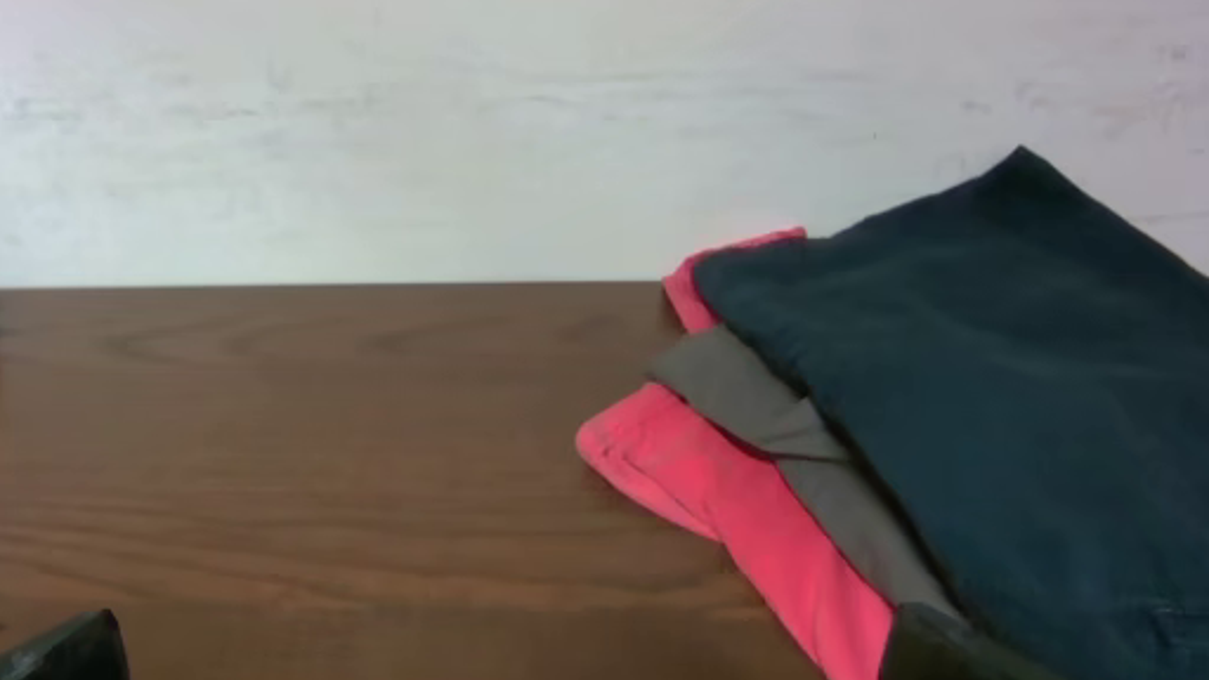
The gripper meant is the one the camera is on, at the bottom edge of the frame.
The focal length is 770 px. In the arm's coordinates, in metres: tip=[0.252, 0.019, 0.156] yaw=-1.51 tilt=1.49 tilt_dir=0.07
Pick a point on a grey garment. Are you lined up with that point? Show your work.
Grey garment: pixel (719, 374)
Where the gripper would land if lowered straight down: below the picture
Error right in the picture ≈ 0.110 m
Error up in the picture ≈ 0.310 m
Picture right, in the arm's axes = (cos(yaw), sin(yaw)) = (cos(-1.51), sin(-1.51)) = (0.061, -0.998)
Picture up, in the arm's axes = (-sin(yaw), cos(yaw)) = (0.998, 0.061)
Move = error right × picture right + error up × picture up = 0.110 × (0.061, -0.998) + 0.310 × (0.998, 0.061) = (0.316, -0.091) m
New position = tip + move = (0.252, 0.019) + (0.316, -0.091) = (0.568, -0.072) m
Distance to move = √(0.316² + (-0.091)²) = 0.329 m
Lined up (within 0.02 m)? 0.329 ≥ 0.02, so no
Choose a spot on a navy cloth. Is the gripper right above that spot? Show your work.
Navy cloth: pixel (1021, 357)
Where the gripper would land if lowered straight down: below the picture
Error right in the picture ≈ 0.229 m
Error up in the picture ≈ 0.247 m
Picture right, in the arm's axes = (cos(yaw), sin(yaw)) = (cos(-1.51), sin(-1.51)) = (0.061, -0.998)
Picture up, in the arm's axes = (-sin(yaw), cos(yaw)) = (0.998, 0.061)
Move = error right × picture right + error up × picture up = 0.229 × (0.061, -0.998) + 0.247 × (0.998, 0.061) = (0.260, -0.213) m
New position = tip + move = (0.252, 0.019) + (0.260, -0.213) = (0.512, -0.194) m
Distance to move = √(0.260² + (-0.213)²) = 0.336 m
Lined up (within 0.02 m)? 0.336 ≥ 0.02, so no
